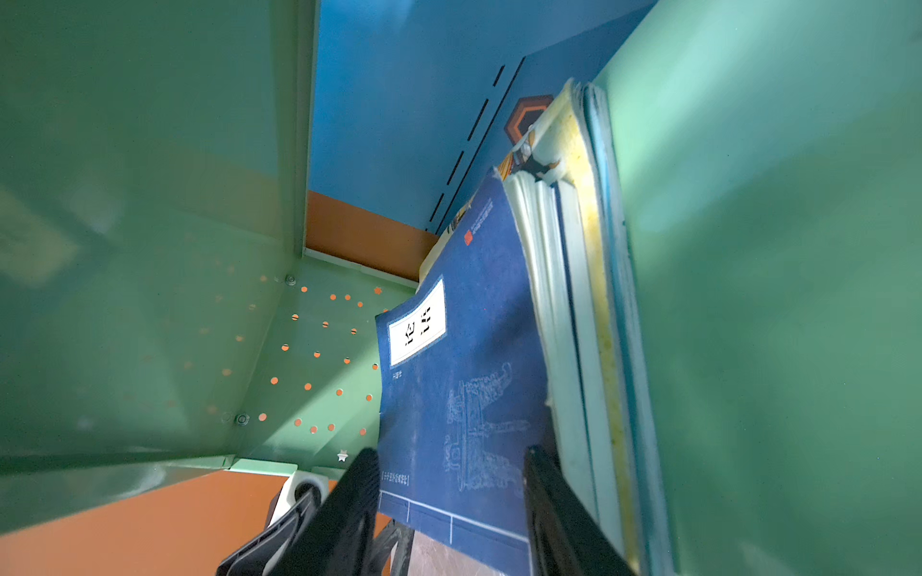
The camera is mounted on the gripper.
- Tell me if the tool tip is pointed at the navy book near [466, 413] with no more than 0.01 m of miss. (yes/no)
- no
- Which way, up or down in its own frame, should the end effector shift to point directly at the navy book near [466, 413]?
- down
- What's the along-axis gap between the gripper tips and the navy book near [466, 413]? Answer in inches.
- 1.8 in
